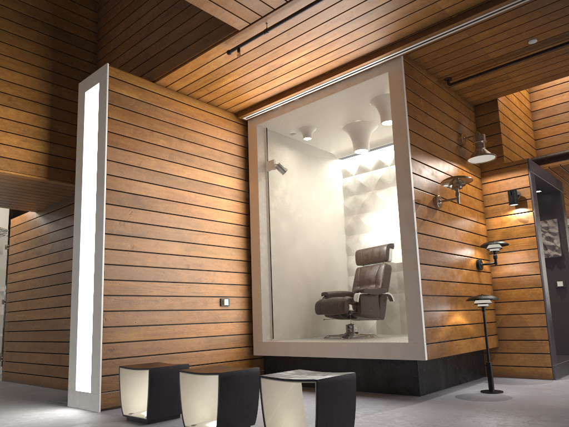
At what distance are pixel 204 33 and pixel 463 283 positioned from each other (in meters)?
3.41

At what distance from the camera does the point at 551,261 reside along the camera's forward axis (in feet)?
20.4

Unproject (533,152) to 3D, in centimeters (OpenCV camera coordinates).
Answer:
(324, -112, 642)

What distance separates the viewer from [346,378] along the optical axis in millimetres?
2663

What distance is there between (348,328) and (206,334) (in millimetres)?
1635

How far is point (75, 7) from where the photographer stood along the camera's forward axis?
5.67 m

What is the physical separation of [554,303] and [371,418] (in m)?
3.93

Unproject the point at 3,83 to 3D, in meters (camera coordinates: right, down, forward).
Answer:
(-2.83, -1.56, 4.96)

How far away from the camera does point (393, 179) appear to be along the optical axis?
6.31 m

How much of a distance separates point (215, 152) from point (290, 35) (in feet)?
5.43

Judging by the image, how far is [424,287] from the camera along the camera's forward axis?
13.8ft

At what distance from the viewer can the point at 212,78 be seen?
4847mm

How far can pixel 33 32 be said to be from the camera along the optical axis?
5.26m

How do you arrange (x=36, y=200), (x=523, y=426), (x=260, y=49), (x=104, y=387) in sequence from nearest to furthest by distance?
(x=523, y=426), (x=104, y=387), (x=260, y=49), (x=36, y=200)

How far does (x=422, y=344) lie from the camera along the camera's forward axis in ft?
13.3

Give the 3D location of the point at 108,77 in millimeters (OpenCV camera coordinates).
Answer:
(-1620, -1474, 4520)

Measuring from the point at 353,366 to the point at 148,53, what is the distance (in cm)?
374

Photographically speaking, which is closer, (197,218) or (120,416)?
(120,416)

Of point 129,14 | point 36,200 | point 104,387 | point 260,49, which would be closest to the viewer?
point 104,387

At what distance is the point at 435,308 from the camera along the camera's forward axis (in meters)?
4.29

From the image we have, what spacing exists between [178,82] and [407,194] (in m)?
2.51

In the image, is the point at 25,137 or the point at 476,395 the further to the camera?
the point at 25,137

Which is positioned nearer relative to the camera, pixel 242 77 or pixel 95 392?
pixel 95 392
